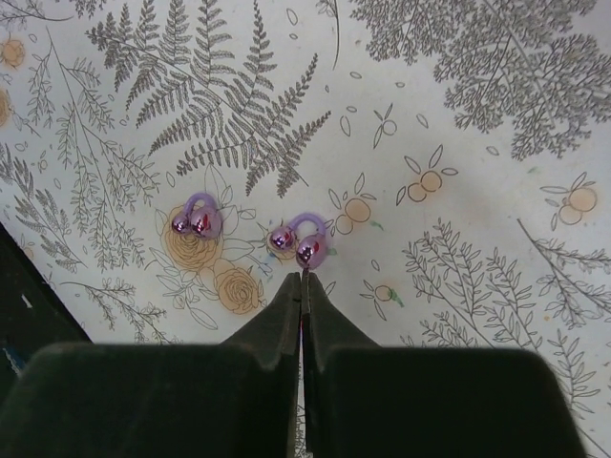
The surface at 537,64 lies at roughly 0.153 metres from the camera.
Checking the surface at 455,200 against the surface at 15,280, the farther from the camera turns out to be the surface at 15,280.
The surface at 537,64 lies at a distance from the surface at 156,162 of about 0.196 metres.
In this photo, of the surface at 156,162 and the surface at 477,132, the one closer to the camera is the surface at 477,132.
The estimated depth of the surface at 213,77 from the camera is 0.199 metres.
